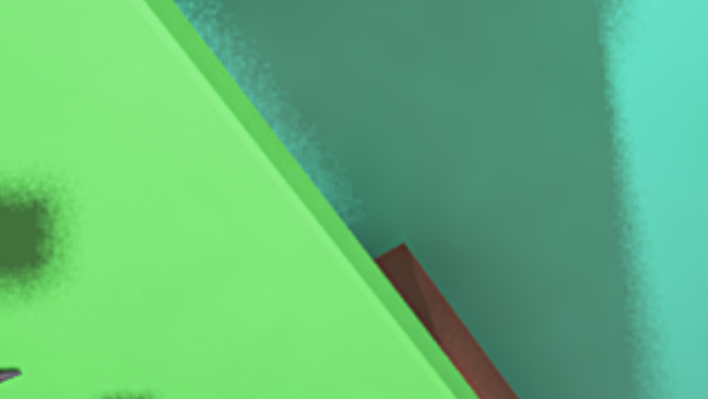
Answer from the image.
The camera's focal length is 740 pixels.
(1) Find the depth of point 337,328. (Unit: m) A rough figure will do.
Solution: ~0.2 meters
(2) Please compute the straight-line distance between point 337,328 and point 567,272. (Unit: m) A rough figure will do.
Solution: ~1.3 meters
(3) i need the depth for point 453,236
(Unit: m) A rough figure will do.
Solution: ~1.4 meters
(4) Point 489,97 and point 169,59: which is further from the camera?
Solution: point 489,97
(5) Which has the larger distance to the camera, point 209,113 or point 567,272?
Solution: point 567,272
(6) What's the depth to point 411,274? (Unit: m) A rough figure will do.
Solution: ~1.3 meters
